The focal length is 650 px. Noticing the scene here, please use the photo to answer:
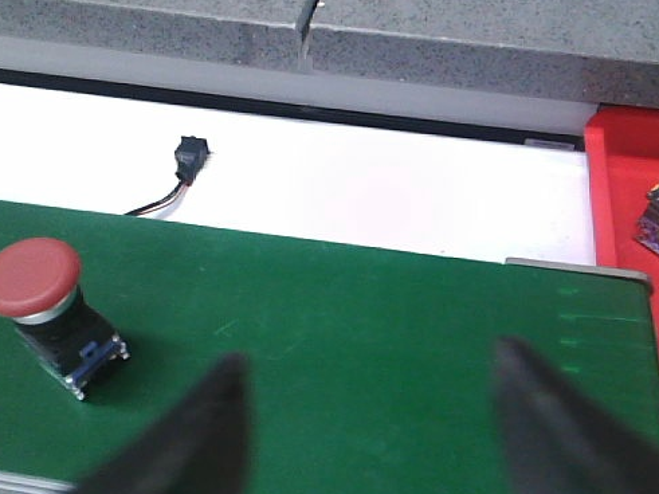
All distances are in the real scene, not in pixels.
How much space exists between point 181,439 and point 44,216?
1.094ft

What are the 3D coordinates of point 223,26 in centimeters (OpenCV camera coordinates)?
(-7.5, -15.7, 46.7)

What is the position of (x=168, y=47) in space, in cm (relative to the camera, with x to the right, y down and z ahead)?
(-12.0, -14.9, 49.5)

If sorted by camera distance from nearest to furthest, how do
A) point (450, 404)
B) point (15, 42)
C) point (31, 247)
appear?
1. point (31, 247)
2. point (450, 404)
3. point (15, 42)

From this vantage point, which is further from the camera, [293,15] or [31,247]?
[293,15]

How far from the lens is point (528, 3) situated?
462mm

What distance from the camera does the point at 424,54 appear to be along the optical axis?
45.0 cm

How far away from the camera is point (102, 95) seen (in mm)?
559

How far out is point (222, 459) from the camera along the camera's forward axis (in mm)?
98

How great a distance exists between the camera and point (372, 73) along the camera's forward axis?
47.3cm

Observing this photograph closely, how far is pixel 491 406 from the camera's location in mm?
305

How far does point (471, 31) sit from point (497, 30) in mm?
18

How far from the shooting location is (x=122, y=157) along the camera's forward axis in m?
0.514

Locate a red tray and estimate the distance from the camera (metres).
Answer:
[623, 177], 0.476 metres

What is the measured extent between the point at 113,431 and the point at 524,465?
0.250m

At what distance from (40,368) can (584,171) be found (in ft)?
1.255

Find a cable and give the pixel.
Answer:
[187, 159]

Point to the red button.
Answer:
[30, 281]

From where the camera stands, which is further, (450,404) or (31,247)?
(450,404)

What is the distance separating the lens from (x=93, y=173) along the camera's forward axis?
1.655 ft
